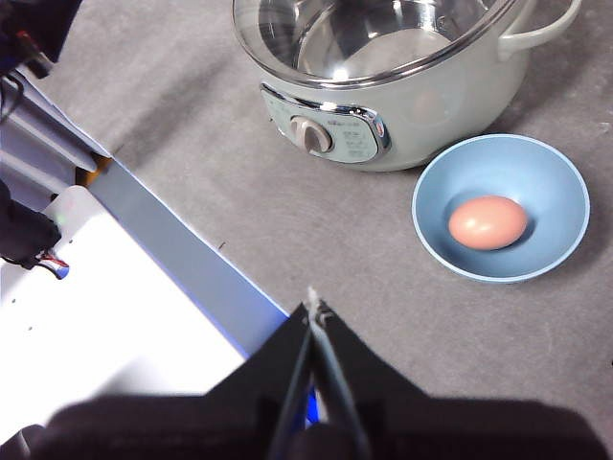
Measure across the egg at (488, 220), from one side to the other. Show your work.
Real size ~ 4.3 cm
Edges: (488, 195), (488, 249)
Size in pixels = 249 - 195 = 54 px
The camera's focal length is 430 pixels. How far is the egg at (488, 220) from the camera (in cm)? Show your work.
Depth = focal length * real size / size in pixels = 430 * 4.3 / 54 = 34.2 cm
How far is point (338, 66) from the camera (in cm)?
46.8
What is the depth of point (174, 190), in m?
0.50
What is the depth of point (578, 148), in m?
0.38
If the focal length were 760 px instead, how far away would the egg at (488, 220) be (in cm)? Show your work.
Depth = focal length * real size / size in pixels = 760 * 4.3 / 54 = 60.5 cm
